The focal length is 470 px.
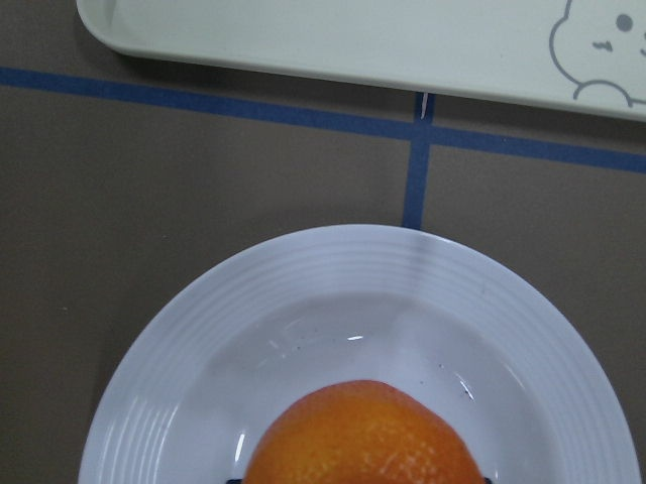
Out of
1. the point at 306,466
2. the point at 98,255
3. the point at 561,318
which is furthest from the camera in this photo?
the point at 98,255

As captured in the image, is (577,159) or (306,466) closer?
(306,466)

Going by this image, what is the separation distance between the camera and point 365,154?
0.240 metres

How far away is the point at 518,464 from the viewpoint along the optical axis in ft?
0.656

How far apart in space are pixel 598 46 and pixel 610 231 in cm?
10.1

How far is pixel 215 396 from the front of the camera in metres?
0.200

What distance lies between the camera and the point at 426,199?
0.778ft

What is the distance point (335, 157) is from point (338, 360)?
3.97 inches

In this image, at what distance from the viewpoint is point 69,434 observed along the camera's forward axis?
0.711 ft

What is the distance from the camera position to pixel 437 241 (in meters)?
0.198

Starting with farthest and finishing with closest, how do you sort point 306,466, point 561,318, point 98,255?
1. point 98,255
2. point 561,318
3. point 306,466

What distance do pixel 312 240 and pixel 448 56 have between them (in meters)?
0.131

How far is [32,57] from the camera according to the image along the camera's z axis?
247mm

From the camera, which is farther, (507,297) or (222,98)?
(222,98)

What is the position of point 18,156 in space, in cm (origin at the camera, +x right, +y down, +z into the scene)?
(-15.5, -4.5, 23.8)

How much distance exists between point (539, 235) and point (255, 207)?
0.468 ft

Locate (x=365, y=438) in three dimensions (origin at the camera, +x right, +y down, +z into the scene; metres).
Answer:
(0.014, 0.065, 0.157)

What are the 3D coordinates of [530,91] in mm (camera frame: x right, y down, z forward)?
(108, -80, 244)

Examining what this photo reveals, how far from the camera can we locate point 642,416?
222 mm

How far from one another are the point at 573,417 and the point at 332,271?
115 millimetres

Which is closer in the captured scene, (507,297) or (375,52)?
(507,297)

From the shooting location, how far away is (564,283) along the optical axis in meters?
0.231

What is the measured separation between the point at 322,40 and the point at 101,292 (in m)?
0.170
